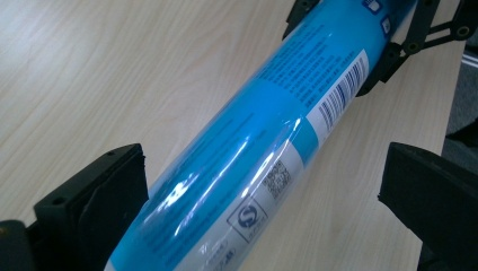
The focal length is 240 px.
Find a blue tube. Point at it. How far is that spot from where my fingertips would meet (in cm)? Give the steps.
Where the fingertips would meet: pixel (261, 149), depth ≈ 11.2 cm
Blue tube: pixel (270, 147), depth ≈ 11.3 cm
Ahead = object depth - fingertip depth = 11.3 - 11.2 = 0.1 cm
Right of the fingertips ≈ 0.4 cm
Down from the fingertips ≈ -0.1 cm
Straight-line distance = sqrt(ahead^2 + right^2 + down^2) = sqrt(0.1^2 + 0.4^2 + (-0.1)^2) = 0.4 cm
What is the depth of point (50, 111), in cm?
22.6
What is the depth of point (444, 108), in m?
0.241
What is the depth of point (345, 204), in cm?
21.0
